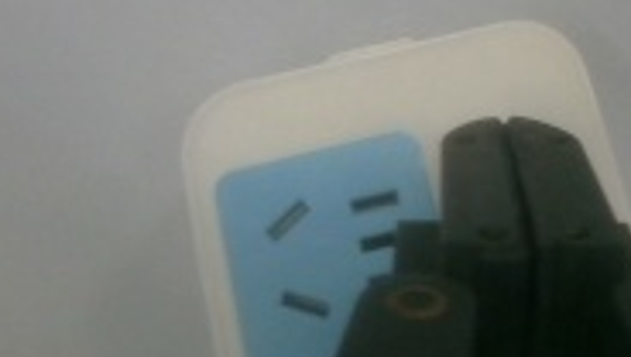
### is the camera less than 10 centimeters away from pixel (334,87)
no

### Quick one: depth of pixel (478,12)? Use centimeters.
15.9

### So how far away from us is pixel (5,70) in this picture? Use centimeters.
17.1

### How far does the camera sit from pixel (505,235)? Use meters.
0.080

